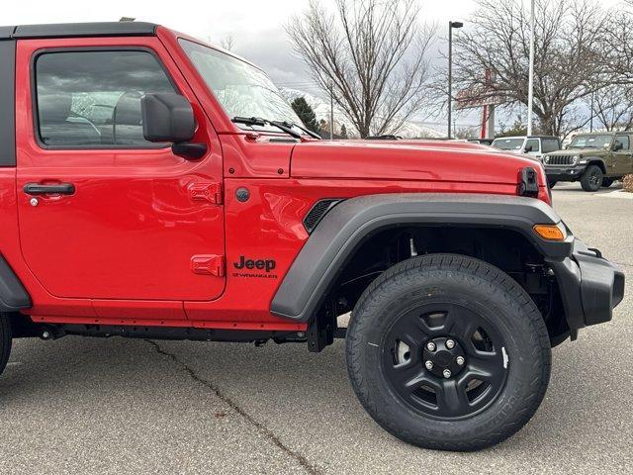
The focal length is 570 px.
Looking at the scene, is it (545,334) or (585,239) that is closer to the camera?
(545,334)

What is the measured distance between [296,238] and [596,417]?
5.75 ft

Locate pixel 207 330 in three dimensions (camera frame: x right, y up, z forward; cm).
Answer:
(-54, -46, 283)

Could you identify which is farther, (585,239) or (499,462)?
(585,239)

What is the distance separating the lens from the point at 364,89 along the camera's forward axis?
1466cm

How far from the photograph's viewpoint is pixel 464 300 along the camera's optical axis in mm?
2410

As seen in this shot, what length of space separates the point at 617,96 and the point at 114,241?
2759cm

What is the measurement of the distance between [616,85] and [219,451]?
23.5 m

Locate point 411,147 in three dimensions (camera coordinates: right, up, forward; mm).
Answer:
(436, 409, 2609)

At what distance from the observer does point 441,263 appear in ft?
8.11

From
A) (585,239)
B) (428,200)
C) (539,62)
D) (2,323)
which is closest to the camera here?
(428,200)

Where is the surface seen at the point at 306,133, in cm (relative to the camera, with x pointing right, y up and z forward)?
(-6, 65, 354)

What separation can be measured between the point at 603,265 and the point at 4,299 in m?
2.85

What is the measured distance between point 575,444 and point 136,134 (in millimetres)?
2479

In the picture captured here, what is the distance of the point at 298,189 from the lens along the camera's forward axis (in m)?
2.52

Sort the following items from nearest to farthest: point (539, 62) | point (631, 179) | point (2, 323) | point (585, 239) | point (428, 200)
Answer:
point (428, 200) < point (2, 323) < point (585, 239) < point (631, 179) < point (539, 62)

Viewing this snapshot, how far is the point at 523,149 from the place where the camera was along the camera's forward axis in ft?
54.8

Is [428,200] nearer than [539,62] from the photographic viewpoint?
Yes

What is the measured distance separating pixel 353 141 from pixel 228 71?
2.51 ft

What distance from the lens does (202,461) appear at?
2490 mm

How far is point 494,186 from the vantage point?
2.48 meters

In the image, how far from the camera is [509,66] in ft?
94.7

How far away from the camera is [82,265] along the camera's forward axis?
8.90 ft
